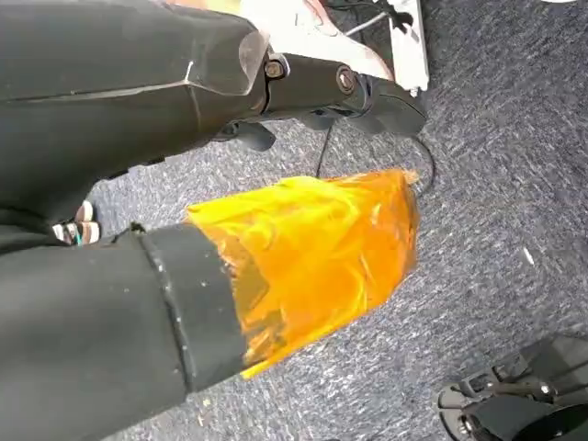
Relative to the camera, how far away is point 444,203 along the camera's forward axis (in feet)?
1.896

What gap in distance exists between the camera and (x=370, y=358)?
62.2cm

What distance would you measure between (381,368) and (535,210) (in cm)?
32.7

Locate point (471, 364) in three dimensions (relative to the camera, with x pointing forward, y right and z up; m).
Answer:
(0.525, 0.247, -0.200)

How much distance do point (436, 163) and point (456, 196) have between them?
0.061 m

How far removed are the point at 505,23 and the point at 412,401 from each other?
57.7 centimetres

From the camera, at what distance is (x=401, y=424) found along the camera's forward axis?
1.898ft

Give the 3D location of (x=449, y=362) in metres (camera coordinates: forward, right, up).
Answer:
(0.544, 0.223, -0.204)

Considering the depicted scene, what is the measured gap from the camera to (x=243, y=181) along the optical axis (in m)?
0.860

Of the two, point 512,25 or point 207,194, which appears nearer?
point 512,25

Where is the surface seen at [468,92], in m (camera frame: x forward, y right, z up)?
(0.575, 0.264, 0.194)

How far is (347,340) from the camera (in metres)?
0.653

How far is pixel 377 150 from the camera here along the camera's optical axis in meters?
0.663

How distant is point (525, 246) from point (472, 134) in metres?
0.180

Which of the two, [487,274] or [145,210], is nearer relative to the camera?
[487,274]

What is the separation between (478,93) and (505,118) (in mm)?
59

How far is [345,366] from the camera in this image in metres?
0.650

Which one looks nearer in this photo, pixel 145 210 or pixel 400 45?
pixel 400 45

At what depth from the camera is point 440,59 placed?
0.608m

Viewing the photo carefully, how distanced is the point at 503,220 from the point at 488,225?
0.022 meters

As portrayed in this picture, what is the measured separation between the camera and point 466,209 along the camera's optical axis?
0.555 meters
